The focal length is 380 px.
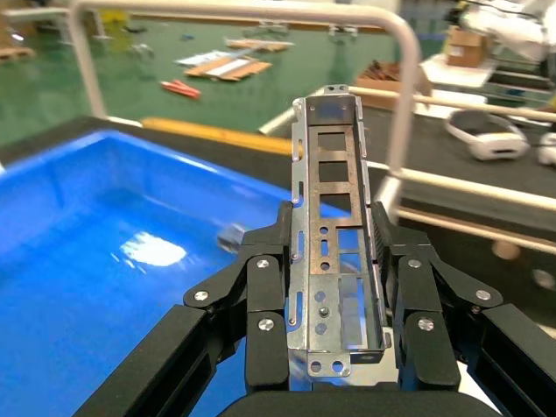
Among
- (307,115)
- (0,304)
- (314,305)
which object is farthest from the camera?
(0,304)

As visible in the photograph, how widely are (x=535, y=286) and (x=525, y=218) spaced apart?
1.600 ft

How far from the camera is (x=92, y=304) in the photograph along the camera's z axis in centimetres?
33.1

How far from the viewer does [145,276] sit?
1.188 feet

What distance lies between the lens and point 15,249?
37.3cm

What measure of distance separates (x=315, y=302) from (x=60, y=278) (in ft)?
0.97

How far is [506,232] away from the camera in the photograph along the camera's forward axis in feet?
3.17

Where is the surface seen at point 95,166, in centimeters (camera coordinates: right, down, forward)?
(-20.4, -4.7, 44.5)

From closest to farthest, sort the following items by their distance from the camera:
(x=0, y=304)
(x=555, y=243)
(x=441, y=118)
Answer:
(x=0, y=304) < (x=555, y=243) < (x=441, y=118)

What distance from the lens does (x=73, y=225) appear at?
406mm

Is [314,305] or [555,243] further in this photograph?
[555,243]

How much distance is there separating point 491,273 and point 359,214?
142.0 centimetres

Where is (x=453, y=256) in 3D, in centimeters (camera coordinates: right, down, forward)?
(68.6, 18.7, 143.4)

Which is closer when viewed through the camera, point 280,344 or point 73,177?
point 280,344

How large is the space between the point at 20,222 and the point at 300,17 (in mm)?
532

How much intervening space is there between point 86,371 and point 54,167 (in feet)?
0.72

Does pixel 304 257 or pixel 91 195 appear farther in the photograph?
pixel 91 195

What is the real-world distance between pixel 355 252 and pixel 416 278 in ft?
0.14

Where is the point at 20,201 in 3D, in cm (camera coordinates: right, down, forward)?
(-24.5, -0.6, 38.3)

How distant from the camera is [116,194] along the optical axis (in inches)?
17.91

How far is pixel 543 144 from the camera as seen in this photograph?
1.27 m

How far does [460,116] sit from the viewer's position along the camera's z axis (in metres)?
1.43

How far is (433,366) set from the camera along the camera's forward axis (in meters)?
0.08
